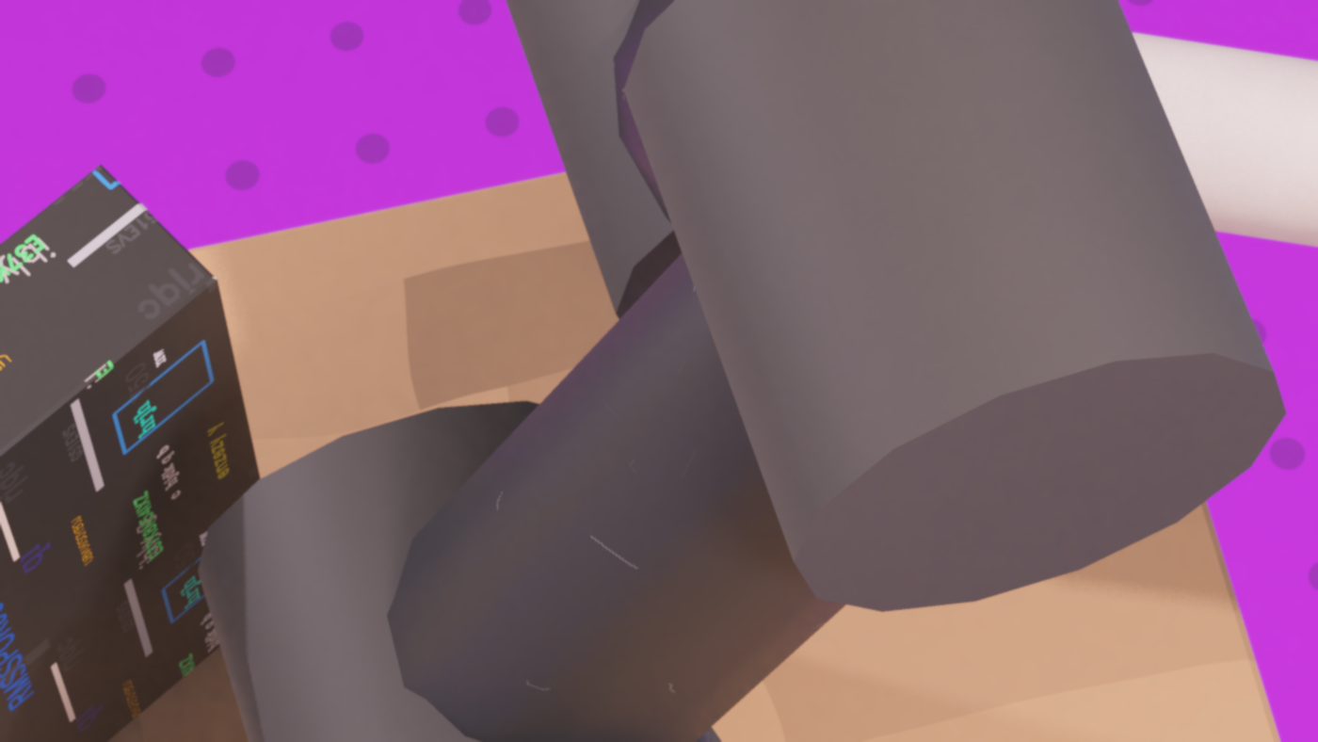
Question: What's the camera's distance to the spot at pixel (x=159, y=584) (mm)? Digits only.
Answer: 1028

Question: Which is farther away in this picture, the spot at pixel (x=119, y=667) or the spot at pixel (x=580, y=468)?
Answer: spot at pixel (x=119, y=667)

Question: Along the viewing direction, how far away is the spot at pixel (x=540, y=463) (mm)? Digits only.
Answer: 862

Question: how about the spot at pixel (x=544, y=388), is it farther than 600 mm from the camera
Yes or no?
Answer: yes

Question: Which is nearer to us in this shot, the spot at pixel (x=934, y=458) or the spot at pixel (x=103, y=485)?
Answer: spot at pixel (x=934, y=458)

